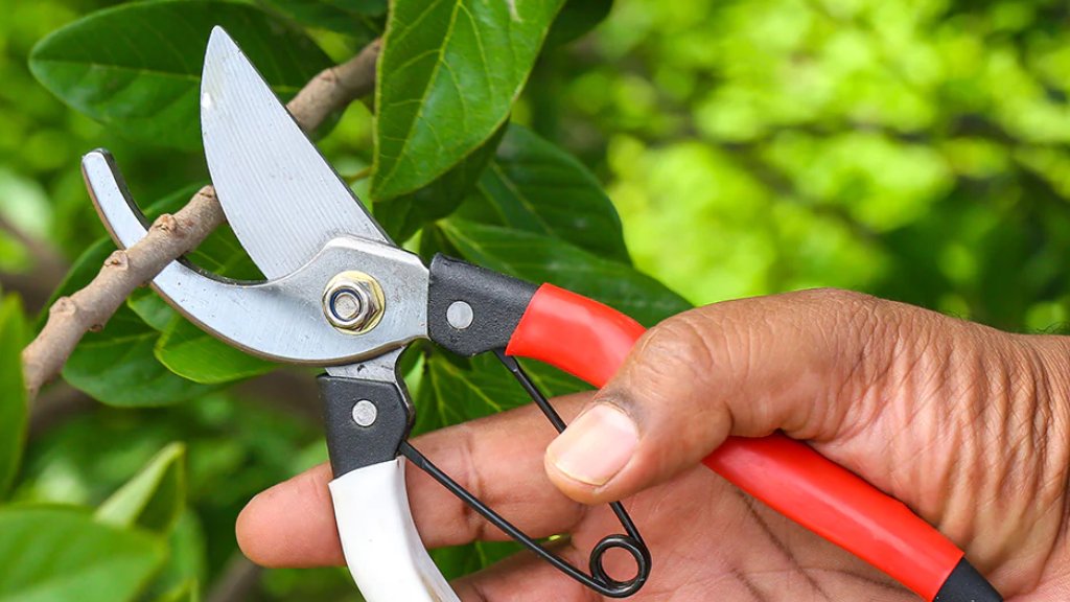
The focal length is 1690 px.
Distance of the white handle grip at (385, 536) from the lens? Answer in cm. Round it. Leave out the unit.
40
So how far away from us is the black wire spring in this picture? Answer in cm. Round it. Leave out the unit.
41
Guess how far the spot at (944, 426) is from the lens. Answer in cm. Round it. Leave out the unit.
43
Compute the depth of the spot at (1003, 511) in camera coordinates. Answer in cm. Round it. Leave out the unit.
44
